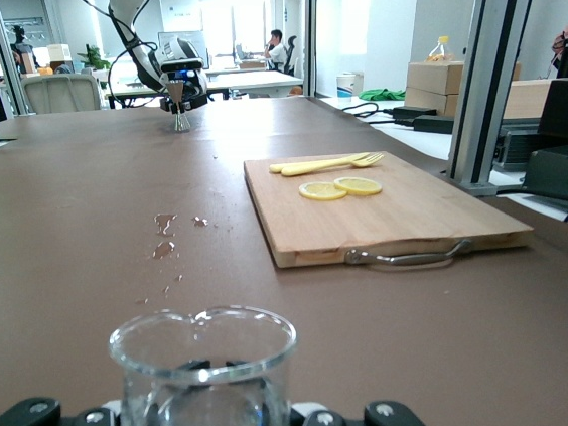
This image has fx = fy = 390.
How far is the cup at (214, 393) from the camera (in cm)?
12.3
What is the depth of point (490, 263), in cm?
33.9
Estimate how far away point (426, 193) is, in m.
0.450
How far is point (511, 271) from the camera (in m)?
0.326
